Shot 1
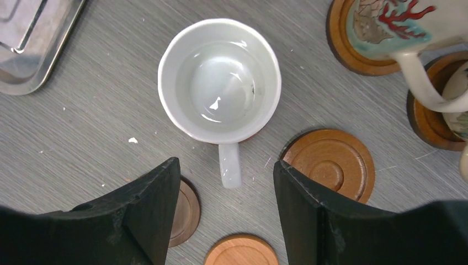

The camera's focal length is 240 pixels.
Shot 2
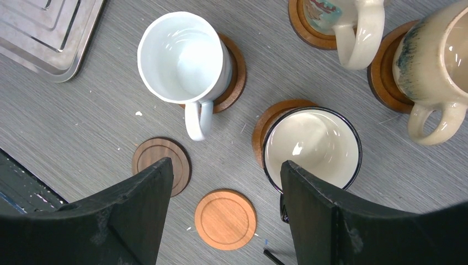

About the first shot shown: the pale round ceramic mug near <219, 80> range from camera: 26 cm
